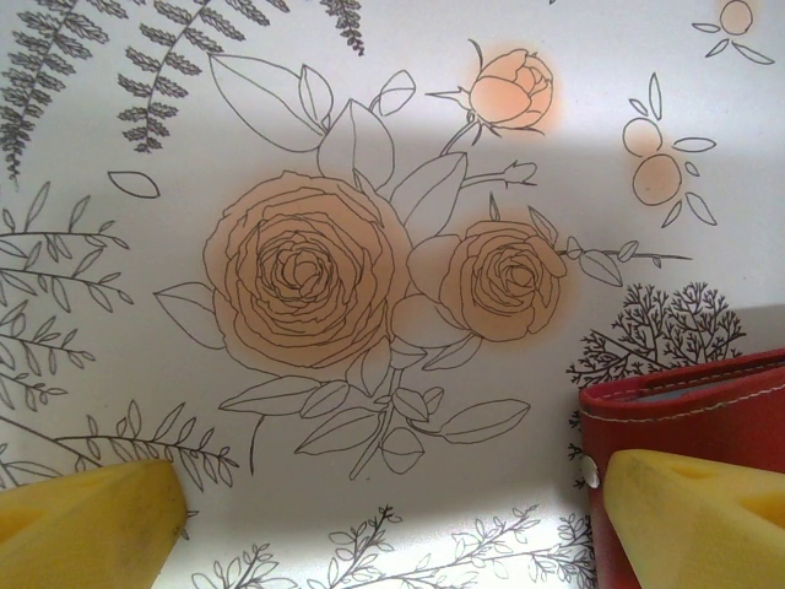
**Question:** Based on this wrist cam shot, is the red card holder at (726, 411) left of where the TCP is now?
Options: No | Yes
**Answer:** No

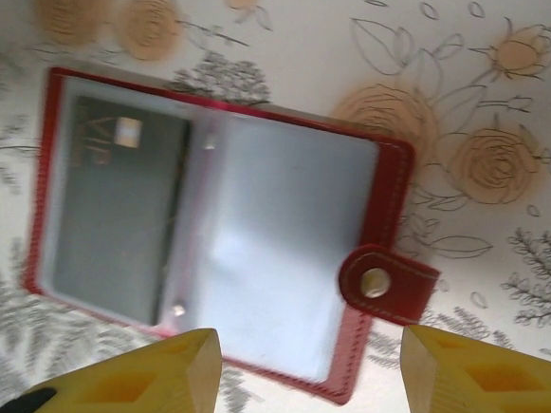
**Question:** Based on this wrist cam shot, is the red card holder at (412, 279) left of where the TCP is now?
Options: No | Yes
**Answer:** No

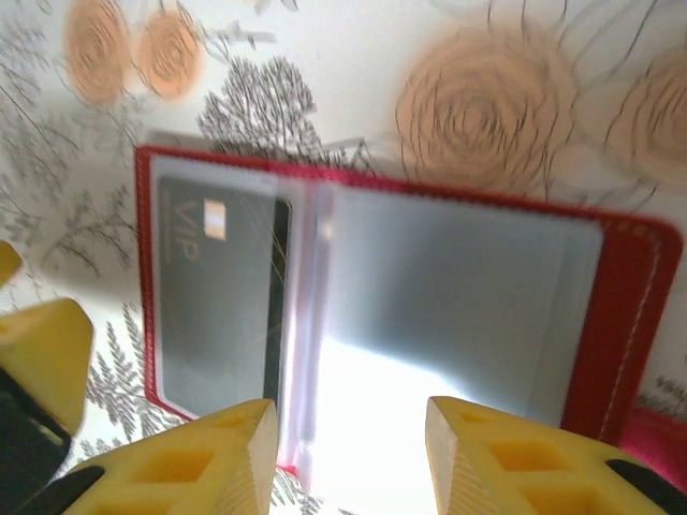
**Question:** Based on this wrist cam shot, is the red folding card holder at (640, 249) left of where the TCP is now?
Options: No | Yes
**Answer:** No

